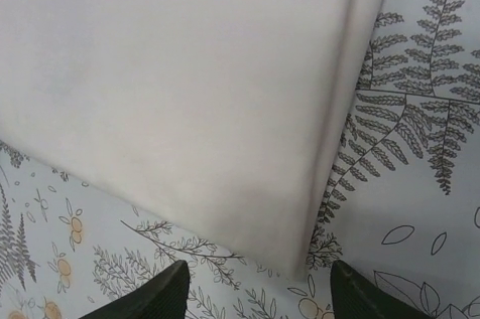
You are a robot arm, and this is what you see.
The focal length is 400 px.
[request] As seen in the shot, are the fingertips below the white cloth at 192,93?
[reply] Yes
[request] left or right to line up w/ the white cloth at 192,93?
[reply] Left
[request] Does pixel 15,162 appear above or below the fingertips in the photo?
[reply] Above
